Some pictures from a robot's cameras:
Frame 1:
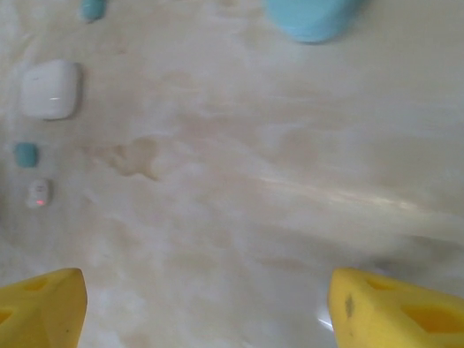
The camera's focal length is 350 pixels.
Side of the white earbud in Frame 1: left.
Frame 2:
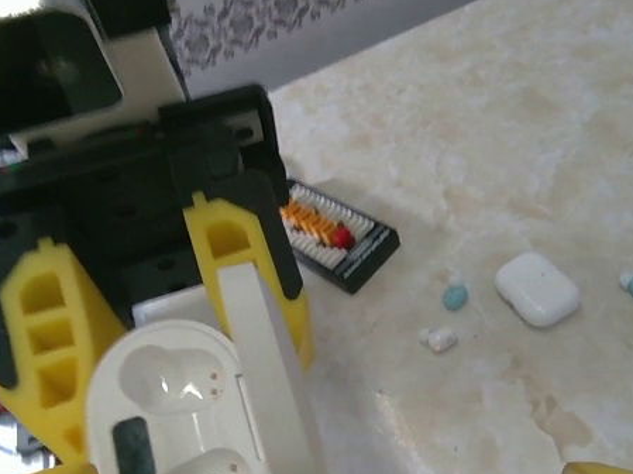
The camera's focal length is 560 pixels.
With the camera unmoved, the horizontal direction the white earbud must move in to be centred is left.
